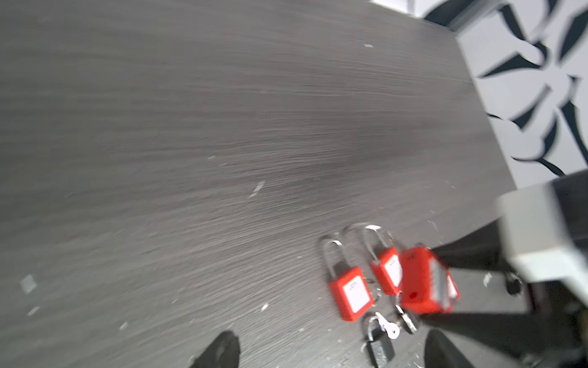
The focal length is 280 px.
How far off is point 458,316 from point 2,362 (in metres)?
0.303

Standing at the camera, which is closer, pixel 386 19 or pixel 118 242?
pixel 118 242

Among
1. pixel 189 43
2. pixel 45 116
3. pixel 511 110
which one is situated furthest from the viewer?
pixel 511 110

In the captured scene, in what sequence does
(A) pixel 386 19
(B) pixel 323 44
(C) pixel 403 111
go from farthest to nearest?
(A) pixel 386 19
(C) pixel 403 111
(B) pixel 323 44

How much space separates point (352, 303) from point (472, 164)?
447 mm

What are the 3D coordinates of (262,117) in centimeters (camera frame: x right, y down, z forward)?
(-3.6, -7.7, 35.9)

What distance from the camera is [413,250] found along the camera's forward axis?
7.72 inches

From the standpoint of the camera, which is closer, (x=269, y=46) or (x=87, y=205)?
(x=87, y=205)

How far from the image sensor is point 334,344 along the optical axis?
1.014ft

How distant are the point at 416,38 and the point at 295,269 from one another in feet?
1.891

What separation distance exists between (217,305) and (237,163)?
0.139 meters

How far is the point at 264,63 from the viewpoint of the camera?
0.388 m

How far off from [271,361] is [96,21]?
35.7cm

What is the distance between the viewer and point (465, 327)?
6.75 inches

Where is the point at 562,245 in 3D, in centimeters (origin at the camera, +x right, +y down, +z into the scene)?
(10.3, 2.2, 9.5)

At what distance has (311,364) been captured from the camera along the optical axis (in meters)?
0.291

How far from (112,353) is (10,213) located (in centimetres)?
12.1

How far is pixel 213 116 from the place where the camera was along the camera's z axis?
330mm

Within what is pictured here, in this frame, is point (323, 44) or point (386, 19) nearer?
point (323, 44)

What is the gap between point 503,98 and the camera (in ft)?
2.311

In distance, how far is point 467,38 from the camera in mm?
766

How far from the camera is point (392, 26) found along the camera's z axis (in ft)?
1.916

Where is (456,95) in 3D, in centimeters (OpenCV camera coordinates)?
(39.1, -19.7, 63.0)
